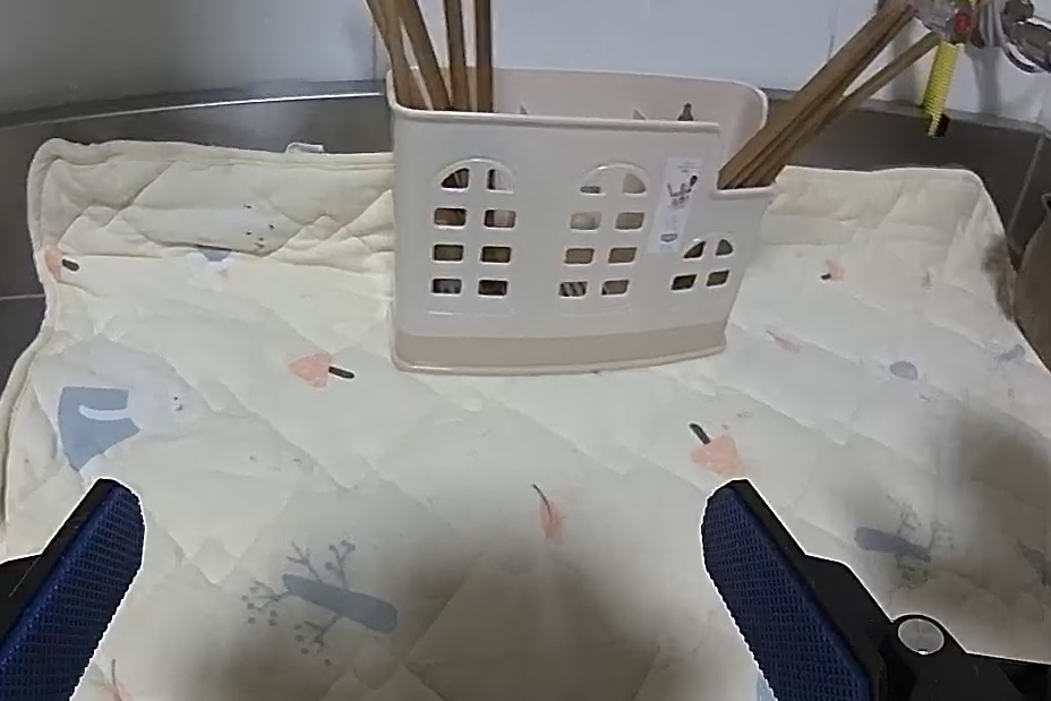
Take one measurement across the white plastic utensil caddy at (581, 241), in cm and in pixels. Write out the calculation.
True size ≈ 15.5 cm
Edges: (580, 72), (583, 371)
Size in pixels = √((583 - 580)² + (371 - 72)²) = 299 px
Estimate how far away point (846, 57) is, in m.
0.233
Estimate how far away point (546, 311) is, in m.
0.342
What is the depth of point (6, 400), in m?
0.294
